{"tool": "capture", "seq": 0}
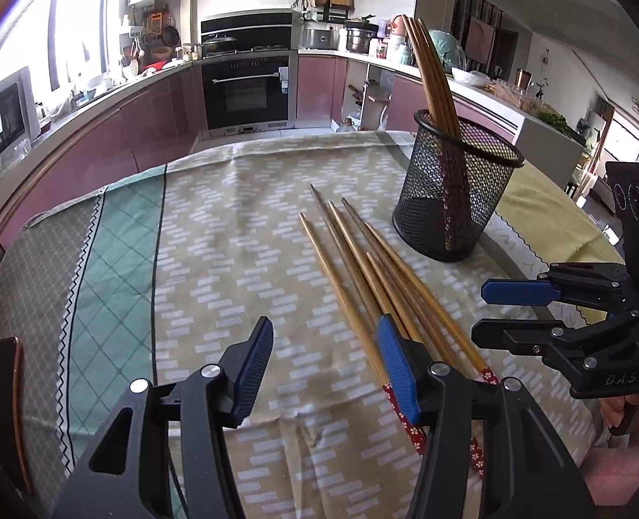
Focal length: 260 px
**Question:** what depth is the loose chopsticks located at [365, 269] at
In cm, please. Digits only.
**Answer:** 17.3

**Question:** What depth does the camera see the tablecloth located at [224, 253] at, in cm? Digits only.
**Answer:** 18.0

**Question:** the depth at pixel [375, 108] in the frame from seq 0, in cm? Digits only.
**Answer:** 146.9

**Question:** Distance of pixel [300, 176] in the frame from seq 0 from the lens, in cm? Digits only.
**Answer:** 25.6

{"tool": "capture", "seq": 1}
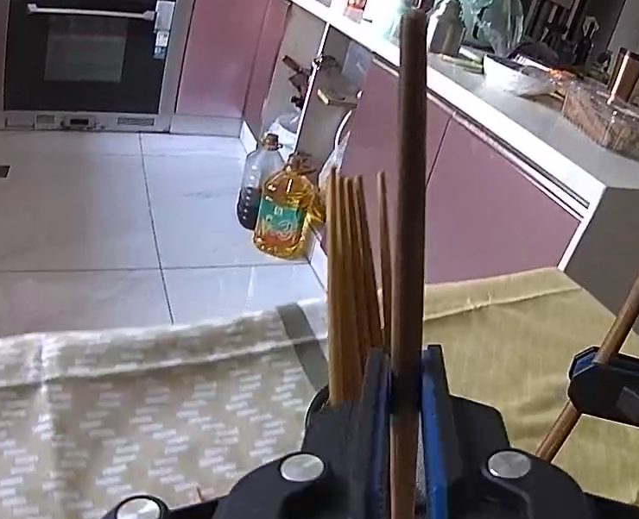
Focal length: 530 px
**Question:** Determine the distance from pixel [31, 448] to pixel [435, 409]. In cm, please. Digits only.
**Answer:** 28.8

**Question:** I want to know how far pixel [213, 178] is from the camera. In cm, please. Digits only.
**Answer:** 214.7

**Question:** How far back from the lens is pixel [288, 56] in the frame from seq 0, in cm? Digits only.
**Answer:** 163.0

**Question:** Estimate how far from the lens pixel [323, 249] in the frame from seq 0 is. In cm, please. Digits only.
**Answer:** 18.9

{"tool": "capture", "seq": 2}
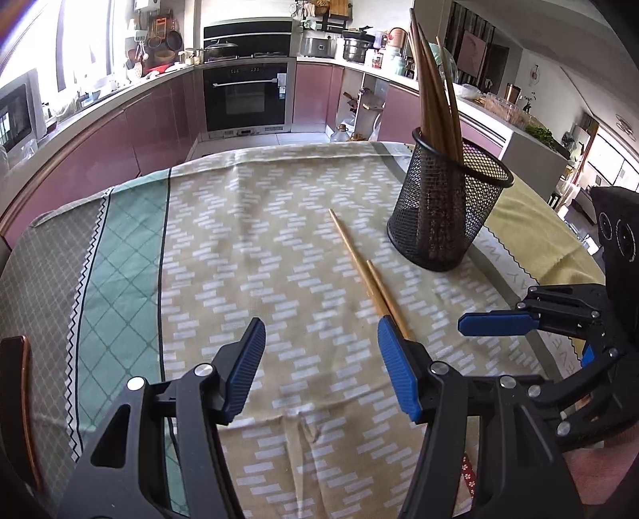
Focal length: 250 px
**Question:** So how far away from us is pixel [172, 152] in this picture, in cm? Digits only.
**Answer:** 124.9

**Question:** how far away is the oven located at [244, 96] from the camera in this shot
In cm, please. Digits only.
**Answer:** 177.0

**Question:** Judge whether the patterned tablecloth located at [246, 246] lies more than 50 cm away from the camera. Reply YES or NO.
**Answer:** NO

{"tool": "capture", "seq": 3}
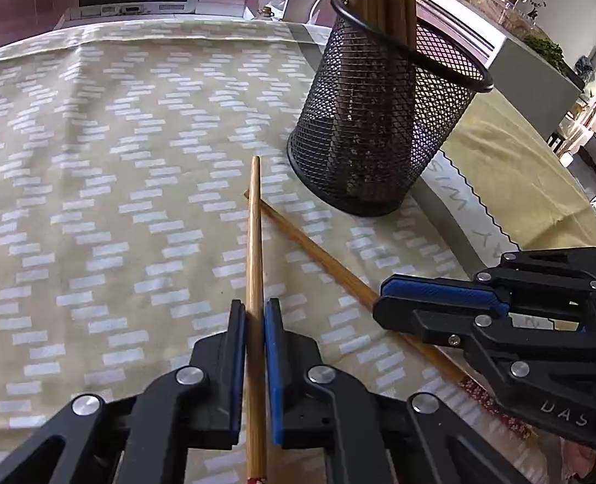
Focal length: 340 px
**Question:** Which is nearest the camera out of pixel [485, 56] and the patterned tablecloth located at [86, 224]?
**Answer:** patterned tablecloth located at [86, 224]

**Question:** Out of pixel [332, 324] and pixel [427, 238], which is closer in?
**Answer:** pixel [332, 324]

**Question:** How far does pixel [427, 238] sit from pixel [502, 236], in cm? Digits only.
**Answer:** 8.2

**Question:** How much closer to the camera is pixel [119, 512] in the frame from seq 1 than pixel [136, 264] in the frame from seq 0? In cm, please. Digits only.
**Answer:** 9.4

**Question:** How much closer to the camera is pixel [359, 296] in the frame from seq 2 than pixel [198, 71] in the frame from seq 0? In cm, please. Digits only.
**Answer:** 133.4

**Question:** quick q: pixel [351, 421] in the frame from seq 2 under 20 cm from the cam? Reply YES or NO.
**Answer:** YES

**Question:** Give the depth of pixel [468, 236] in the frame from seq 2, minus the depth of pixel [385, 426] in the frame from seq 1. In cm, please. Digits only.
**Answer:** 8.0

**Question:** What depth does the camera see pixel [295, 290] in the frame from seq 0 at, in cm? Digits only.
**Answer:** 16.4

